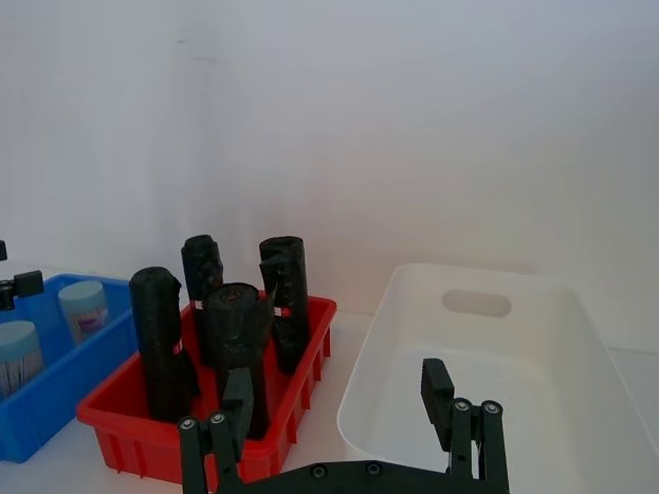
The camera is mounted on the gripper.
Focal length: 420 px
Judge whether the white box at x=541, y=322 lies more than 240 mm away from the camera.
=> Yep
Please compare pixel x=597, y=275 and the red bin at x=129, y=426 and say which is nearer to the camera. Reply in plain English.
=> That would be the red bin at x=129, y=426.
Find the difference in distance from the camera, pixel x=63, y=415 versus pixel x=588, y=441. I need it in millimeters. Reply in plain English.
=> Around 68 mm deeper.
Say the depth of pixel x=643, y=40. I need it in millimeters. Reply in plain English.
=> Its depth is about 413 mm.
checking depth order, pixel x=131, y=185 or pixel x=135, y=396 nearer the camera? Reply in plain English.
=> Pixel x=135, y=396 is nearer.
